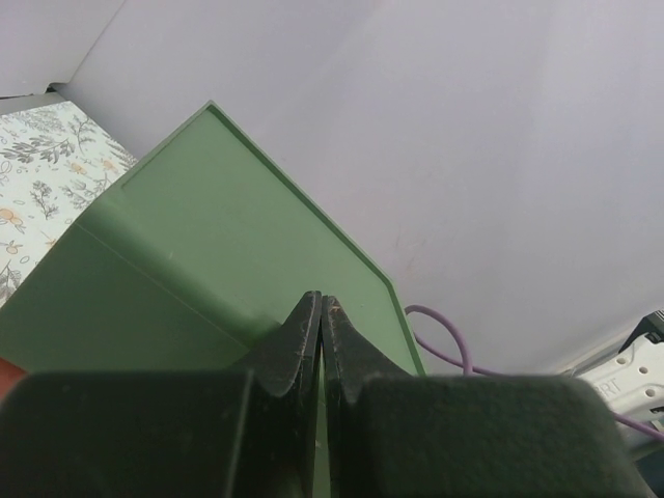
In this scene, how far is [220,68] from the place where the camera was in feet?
1.950

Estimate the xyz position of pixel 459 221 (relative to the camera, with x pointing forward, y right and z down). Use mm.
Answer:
(703, 234, -54)

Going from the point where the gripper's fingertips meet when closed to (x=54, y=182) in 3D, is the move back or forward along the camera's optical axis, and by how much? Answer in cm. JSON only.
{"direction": "forward", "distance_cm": 28.9}

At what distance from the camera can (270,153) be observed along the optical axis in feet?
2.124

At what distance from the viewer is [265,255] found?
16.9cm

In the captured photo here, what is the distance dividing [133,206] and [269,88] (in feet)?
1.790

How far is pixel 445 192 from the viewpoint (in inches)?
26.79

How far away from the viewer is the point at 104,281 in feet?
0.361

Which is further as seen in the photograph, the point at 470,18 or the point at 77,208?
the point at 470,18

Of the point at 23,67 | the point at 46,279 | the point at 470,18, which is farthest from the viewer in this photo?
the point at 470,18

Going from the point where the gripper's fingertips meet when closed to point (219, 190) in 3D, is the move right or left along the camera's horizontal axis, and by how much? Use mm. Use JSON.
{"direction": "left", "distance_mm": 43}

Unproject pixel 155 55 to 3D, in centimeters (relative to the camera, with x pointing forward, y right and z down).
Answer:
(58.5, -24.5, -28.6)

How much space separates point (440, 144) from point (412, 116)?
0.211 ft

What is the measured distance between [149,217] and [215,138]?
10.2 cm

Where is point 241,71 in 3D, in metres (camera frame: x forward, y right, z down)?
(0.596, -0.122, -0.268)

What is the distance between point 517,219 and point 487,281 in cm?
12.8

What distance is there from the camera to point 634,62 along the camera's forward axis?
59.1 centimetres

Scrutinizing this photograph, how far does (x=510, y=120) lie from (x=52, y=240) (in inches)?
24.89

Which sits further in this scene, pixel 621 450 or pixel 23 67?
pixel 23 67

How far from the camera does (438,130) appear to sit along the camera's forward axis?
637mm

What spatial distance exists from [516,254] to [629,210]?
197mm

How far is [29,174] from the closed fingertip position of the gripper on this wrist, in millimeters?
416

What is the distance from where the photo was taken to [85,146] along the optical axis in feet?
1.723

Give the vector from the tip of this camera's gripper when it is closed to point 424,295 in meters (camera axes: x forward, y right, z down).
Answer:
(0.620, 0.192, 0.062)

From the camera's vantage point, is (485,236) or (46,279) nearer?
(46,279)

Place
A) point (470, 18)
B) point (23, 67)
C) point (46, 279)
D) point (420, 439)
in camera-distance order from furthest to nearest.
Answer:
point (470, 18)
point (23, 67)
point (46, 279)
point (420, 439)

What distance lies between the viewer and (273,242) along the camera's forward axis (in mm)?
186
